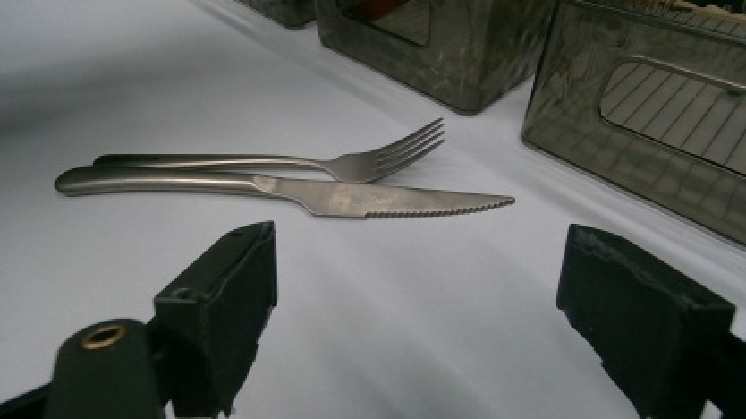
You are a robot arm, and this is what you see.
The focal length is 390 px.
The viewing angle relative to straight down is 42 deg.
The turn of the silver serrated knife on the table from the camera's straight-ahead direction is 79 deg.
